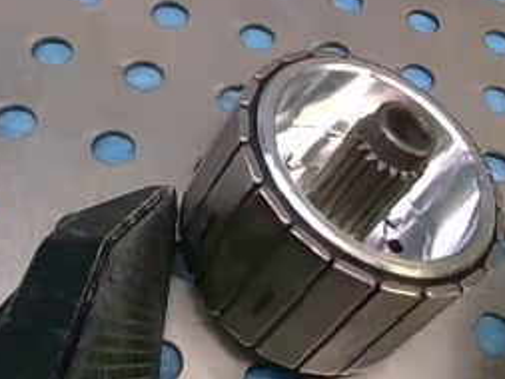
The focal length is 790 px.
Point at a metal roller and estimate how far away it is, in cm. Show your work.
Location: (346, 212)
Edges: (222, 323), (439, 106)
Span in the image = sqrt((439 - 222)**2 + (323 - 106)**2) = 307 px
True span ~ 3.9 cm
Distance = focal length * true span / span in the image = 790 * 3.9 / 307 = 10.0 cm
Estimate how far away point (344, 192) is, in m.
0.093
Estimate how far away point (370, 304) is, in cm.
8.7
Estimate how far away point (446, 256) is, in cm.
8.9
